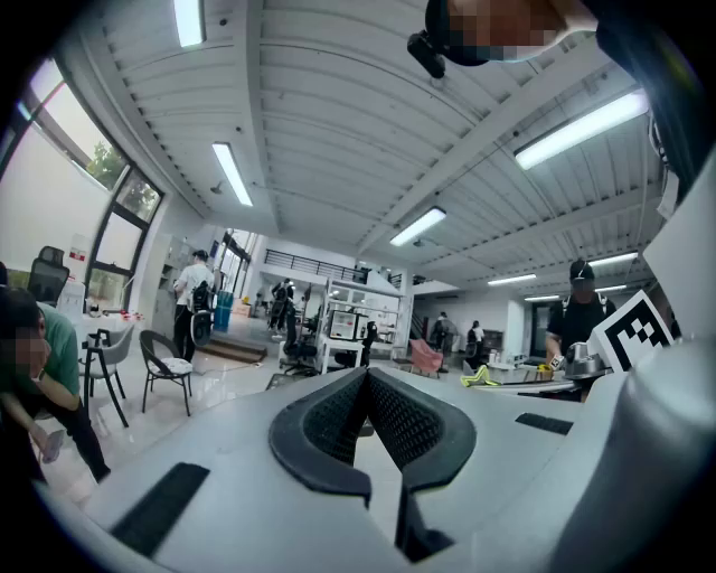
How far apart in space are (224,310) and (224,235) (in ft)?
7.301

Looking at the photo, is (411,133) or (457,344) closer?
(411,133)

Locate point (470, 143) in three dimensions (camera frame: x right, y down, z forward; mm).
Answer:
(962, -1260, 1072)

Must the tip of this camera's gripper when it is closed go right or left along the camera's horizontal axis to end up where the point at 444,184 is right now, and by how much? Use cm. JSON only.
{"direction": "right", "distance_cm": 98.9}

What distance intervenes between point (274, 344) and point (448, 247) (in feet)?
13.690

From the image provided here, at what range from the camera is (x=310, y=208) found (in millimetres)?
2733

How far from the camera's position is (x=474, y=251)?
306.8cm

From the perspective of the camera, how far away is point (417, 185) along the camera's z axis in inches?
71.42

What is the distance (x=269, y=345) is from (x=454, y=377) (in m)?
4.386

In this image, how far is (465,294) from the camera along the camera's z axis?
5629 mm

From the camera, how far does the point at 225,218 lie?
307.1 cm

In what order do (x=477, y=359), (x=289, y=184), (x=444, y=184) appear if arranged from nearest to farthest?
(x=444, y=184) < (x=289, y=184) < (x=477, y=359)

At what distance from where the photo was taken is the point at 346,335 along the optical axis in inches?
108.09

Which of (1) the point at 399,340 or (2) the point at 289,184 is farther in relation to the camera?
(1) the point at 399,340

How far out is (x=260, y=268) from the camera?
5676 mm

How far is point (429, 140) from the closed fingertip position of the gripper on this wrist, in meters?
1.930

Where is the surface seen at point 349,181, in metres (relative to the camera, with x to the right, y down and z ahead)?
(-0.153, -1.365, 2.003)

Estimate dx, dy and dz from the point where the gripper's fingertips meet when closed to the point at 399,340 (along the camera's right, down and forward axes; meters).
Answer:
(0.943, 1.292, 3.901)

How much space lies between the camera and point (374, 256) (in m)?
4.151

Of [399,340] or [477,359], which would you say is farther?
[477,359]

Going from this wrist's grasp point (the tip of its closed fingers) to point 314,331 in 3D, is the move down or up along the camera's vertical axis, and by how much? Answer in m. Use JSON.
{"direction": "down", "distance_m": 1.177}

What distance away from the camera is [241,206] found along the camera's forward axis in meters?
2.738

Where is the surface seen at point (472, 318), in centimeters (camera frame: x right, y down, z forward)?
(389.9, 112.7, 526.8)

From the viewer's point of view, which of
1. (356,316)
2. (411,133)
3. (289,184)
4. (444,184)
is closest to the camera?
(411,133)

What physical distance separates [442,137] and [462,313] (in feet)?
18.929

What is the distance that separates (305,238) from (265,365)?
276.9cm

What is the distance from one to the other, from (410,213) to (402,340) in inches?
115.31
